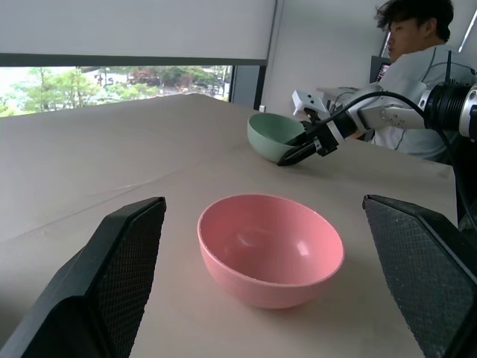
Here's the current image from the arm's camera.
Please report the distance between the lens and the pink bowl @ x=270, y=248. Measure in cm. approximately 31.5 cm
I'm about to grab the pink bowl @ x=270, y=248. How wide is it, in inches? approximately 5.0 in
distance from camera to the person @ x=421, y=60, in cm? approximately 92.7 cm
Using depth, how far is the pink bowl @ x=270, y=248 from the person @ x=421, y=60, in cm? approximately 93.8 cm
